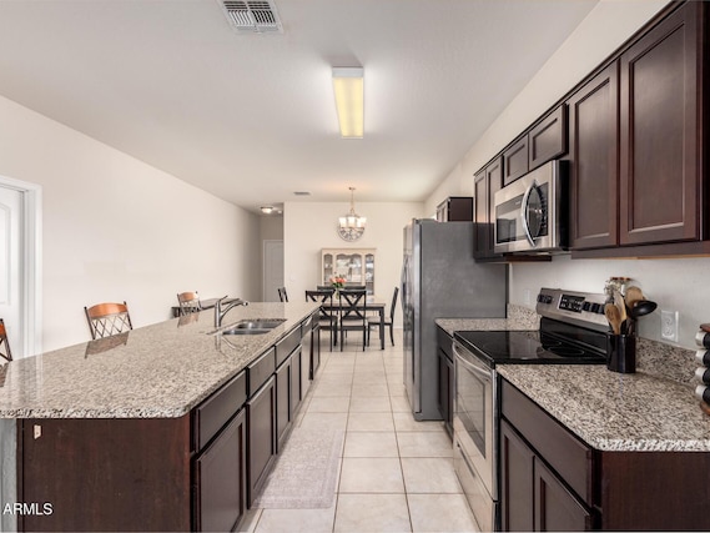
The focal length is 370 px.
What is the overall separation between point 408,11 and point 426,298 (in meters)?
2.02

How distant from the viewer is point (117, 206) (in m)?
4.30

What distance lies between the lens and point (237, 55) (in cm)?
231

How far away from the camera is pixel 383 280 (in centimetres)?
762

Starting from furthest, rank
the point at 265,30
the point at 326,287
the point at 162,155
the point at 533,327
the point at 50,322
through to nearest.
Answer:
the point at 326,287 → the point at 162,155 → the point at 50,322 → the point at 533,327 → the point at 265,30

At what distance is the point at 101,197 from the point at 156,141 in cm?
87

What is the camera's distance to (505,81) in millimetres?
2613

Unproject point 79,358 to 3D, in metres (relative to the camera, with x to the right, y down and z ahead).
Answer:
(-1.30, 0.43, 1.76)

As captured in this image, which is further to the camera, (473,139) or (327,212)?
(327,212)

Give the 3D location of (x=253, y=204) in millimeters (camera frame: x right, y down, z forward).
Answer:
(-2154, -1334, 7899)

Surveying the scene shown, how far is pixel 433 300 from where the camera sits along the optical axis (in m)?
3.09

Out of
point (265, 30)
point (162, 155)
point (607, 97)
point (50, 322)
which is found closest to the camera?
point (607, 97)

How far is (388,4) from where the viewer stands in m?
1.86

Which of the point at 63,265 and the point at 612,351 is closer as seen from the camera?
the point at 612,351

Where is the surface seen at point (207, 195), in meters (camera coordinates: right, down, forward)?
(-2.69, -1.30, 6.79)

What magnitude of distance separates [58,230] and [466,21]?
3790 millimetres

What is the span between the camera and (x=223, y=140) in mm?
3864

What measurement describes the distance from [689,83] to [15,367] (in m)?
2.65

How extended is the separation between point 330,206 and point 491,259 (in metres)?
5.22

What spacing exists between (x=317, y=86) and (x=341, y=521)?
2.77 meters

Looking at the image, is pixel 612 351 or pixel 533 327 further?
pixel 533 327

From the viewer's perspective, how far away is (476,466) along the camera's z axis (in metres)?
1.87

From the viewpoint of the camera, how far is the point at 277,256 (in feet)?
32.5
